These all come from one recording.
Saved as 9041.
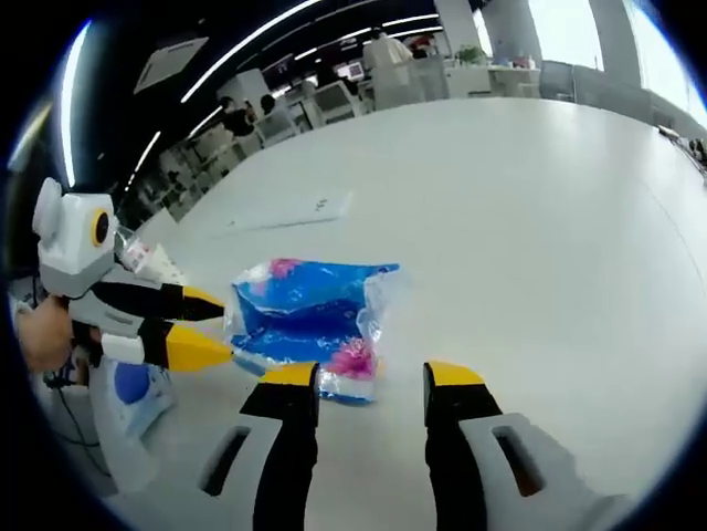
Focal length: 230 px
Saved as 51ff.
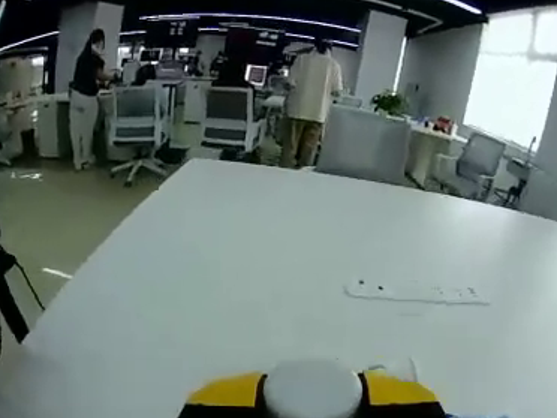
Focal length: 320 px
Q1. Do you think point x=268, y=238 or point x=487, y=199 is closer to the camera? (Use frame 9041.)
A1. Point x=487, y=199.

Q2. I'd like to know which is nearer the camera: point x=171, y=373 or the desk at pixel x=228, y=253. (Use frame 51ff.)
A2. Point x=171, y=373.

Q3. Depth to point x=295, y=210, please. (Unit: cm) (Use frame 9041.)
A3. 32.1 cm.

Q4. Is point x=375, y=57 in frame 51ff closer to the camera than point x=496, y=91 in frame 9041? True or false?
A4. False.

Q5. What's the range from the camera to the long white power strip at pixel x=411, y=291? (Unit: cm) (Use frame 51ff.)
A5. 49.6 cm.

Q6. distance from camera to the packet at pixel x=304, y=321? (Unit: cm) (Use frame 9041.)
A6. 15.8 cm.

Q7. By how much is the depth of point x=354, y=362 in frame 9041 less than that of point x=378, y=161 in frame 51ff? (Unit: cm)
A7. 145.7 cm.

